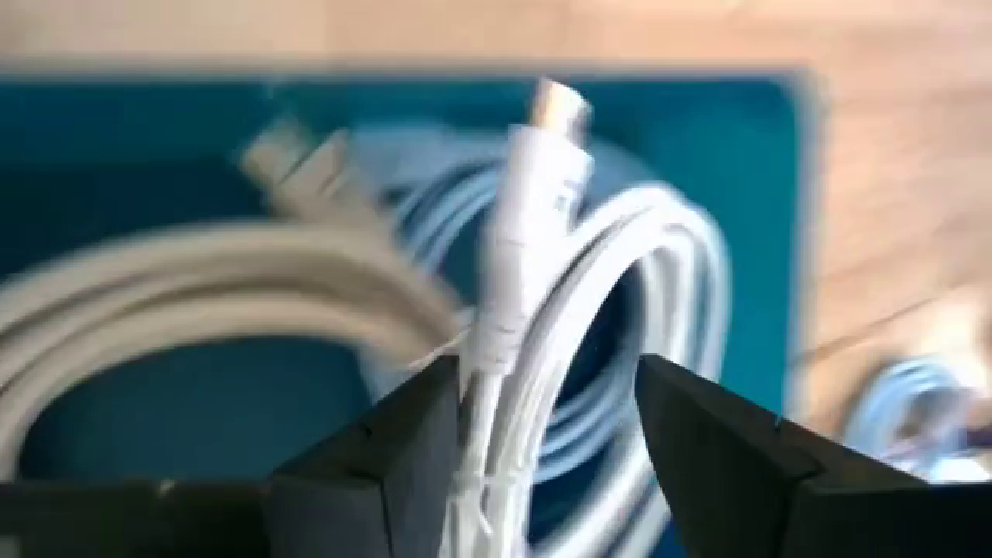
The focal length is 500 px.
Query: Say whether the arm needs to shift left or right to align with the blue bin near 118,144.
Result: left
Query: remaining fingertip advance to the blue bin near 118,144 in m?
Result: approximately 0.040 metres
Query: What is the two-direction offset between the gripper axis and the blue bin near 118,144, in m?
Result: 0.112 metres to the left, then 0.045 metres up
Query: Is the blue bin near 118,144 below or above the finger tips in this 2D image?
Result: above
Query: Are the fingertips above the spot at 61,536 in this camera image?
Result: yes
